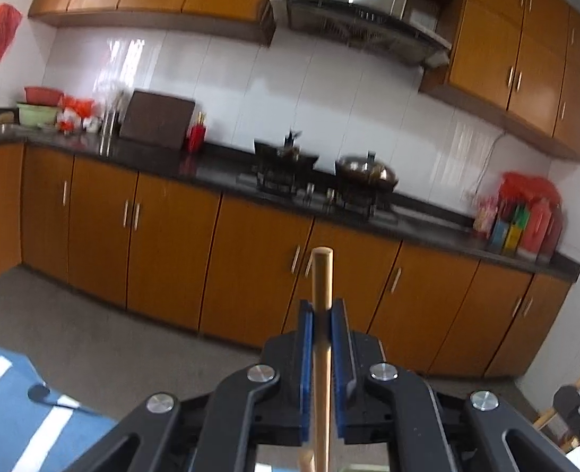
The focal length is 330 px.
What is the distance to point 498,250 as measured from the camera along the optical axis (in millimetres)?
1482

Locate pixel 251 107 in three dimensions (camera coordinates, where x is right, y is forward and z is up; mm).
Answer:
(-227, 1723, 717)

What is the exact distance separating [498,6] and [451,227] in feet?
4.432

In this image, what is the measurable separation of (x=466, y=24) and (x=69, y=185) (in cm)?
208.6

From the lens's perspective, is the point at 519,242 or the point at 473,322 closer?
the point at 473,322

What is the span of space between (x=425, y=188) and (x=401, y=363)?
40.12 inches

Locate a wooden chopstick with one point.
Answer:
(321, 362)

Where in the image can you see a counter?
(217,170)

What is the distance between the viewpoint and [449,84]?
131.3 centimetres

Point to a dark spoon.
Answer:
[38, 393]

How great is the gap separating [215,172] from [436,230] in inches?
43.66

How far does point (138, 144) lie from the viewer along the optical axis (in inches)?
64.44

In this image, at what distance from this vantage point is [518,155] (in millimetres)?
1719

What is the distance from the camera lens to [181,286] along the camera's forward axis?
140.2 cm

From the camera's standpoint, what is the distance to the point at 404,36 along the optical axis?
3.984 feet

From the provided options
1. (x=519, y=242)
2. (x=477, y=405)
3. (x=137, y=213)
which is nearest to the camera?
(x=477, y=405)

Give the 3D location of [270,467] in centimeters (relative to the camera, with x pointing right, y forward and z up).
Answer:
(-3.2, 33.9, -29.4)

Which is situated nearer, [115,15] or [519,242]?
[115,15]

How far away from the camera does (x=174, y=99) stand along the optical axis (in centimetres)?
166.8

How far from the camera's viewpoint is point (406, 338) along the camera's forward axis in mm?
1449
